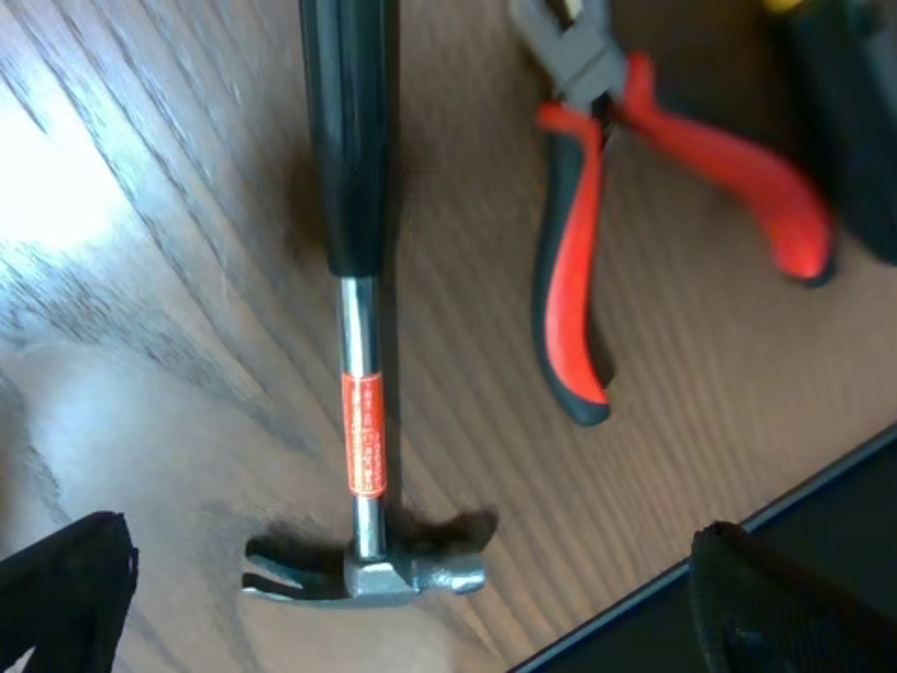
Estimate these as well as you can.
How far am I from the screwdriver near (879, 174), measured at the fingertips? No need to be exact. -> Looks like 0.13 m.
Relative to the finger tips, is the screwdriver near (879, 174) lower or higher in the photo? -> In the photo, the screwdriver near (879, 174) appears higher than the finger tips.
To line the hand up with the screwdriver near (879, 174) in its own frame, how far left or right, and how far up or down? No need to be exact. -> It's 0.11 m right and 0.05 m up in the gripper's frame.
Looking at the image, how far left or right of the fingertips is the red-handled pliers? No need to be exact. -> 0.04 m right, roughly.
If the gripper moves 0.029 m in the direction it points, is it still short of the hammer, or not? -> yep
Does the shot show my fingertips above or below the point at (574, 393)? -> The fingertips appear below the point at (574, 393) in the shot.
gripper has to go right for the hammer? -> nope
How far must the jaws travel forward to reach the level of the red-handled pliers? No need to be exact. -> 0.07 m or so.
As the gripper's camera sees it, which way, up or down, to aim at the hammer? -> Should be down.
